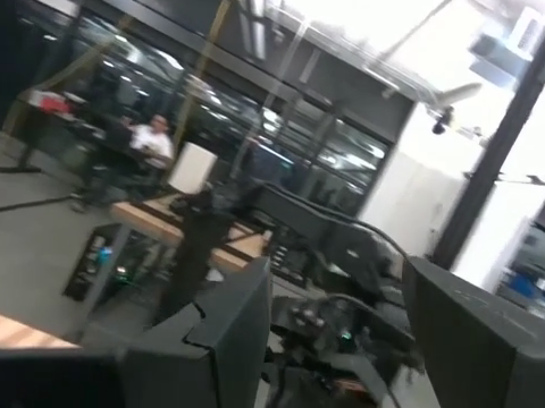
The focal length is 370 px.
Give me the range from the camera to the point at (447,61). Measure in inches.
around 136.2 in
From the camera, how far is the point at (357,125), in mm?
around 4589 mm
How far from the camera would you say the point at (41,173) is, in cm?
around 465.6 cm
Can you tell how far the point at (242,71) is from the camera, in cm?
around 445.8 cm
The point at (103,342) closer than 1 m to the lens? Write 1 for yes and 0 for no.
0
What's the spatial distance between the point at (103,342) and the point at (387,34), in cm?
around 346.5 cm
